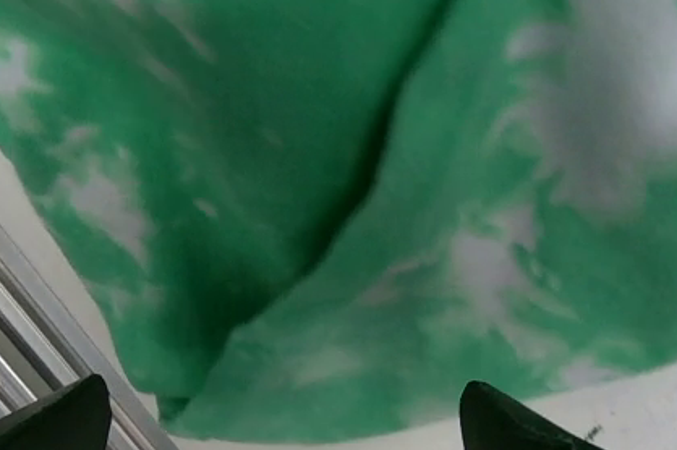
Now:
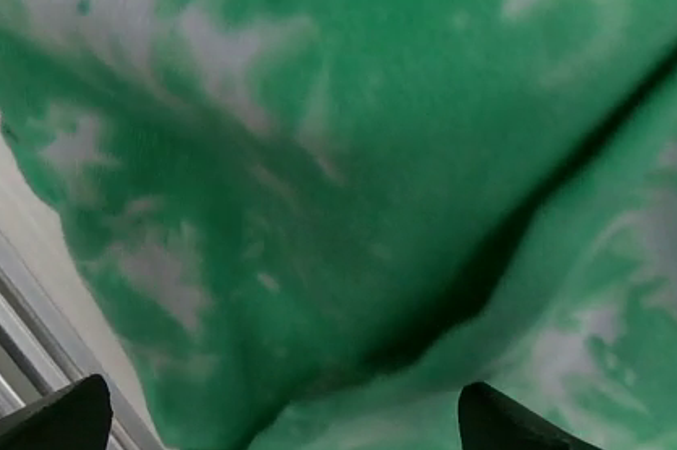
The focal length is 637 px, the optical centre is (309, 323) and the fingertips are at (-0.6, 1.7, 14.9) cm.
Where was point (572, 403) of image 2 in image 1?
[510, 320]
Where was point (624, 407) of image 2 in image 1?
[555, 315]
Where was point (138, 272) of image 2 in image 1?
[86, 203]
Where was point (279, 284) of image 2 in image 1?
[216, 208]
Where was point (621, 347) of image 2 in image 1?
[541, 252]
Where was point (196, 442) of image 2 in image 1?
[167, 389]
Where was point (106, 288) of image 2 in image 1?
[60, 223]
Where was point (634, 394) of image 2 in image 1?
[562, 300]
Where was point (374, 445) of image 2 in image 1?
[330, 380]
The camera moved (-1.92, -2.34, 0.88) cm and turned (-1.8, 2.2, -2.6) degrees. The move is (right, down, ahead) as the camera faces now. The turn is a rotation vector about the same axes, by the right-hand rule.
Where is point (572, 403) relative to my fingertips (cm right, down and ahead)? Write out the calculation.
Same point in image 1: (510, 320)
Lens distortion: small
Without the rotation = (510, 320) rotated by (1.8, -2.2, 2.6) degrees = (484, 309)
Shift in y = 309 - 403 = -94 px
Pixels from centre = 309 - 323 = -14 px
Depth = (focal length × move down - pixels from centre × move ahead) / shift = (637 × (-2.34) - (-14) × 0.88) / (-94) = (-1490.58 - (-12.32)) / (-94) = -1478.26 / (-94) = 15.7 cm
Right of the camera = (x - centre x) × depth / focal length = (572 - 309) × 15.7 / 637 = 6.5 cm
Down from the camera = (y - centre y) × depth / focal length = (403 - 323) × 15.7 / 637 = 2.0 cm
From the fingertips = (right, down, depth) - fingertips = (6.5, 2.0, 15.7) - (-0.6, 1.7, 14.9) = (7.1, 0.3, 0.8) cm
Between the fingers? no
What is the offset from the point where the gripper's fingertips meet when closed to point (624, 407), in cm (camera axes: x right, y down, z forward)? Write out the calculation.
Same point in image 1: (555, 315)
Lens distortion: small
Without the rotation = (555, 315) rotated by (1.8, -2.2, 2.6) degrees = (528, 306)
Shift in y = 306 - 407 = -101 px
Pixels from centre = 306 - 323 = -17 px
Depth = (focal length × move down - pixels from centre × move ahead) / shift = (637 × (-2.34) - (-17) × 0.88) / (-101) = (-1490.58 - (-14.96)) / (-101) = -1475.62 / (-101) = 14.6 cm
Right of the camera = (x - centre x) × depth / focal length = (624 - 309) × 14.6 / 637 = 7.2 cm
Down from the camera = (y - centre y) × depth / focal length = (407 - 323) × 14.6 / 637 = 1.9 cm
From the fingertips = (right, down, depth) - fingertips = (7.2, 1.9, 14.6) - (-0.6, 1.7, 14.9) = (7.8, 0.2, -0.3) cm
Between the fingers? no
